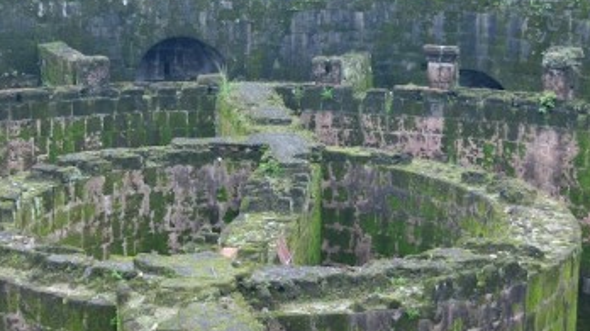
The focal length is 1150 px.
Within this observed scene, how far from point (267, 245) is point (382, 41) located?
13.7 meters

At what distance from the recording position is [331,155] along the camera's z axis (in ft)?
54.4

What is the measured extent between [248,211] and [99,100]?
21.6ft

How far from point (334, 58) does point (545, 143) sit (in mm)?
4469

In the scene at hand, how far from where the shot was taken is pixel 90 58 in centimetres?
2079

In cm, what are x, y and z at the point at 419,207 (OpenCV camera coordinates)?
(172, 58, 1588)

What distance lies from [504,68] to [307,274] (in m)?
14.6

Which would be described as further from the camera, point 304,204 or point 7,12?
point 7,12

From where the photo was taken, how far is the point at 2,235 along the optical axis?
12603 mm

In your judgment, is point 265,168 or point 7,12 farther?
point 7,12

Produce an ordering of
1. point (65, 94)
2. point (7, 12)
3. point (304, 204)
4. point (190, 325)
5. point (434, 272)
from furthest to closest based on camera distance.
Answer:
point (7, 12)
point (65, 94)
point (304, 204)
point (434, 272)
point (190, 325)

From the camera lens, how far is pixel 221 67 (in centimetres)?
2625

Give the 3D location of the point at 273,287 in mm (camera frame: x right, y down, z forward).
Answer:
(-204, 1170, 11050)

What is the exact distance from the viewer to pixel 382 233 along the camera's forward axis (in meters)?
16.5

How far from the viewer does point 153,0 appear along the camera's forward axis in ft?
83.8

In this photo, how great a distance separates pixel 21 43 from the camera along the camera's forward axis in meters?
24.5

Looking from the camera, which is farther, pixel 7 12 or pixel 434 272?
pixel 7 12

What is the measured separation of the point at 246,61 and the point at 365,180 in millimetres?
10140

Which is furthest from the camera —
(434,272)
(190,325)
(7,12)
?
(7,12)

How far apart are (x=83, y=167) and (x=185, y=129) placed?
4872 millimetres

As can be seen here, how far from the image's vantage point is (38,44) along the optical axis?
2451cm

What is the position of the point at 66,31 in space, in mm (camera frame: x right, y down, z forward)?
(-5001, -2936, 25018)

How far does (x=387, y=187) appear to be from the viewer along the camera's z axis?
1629 centimetres
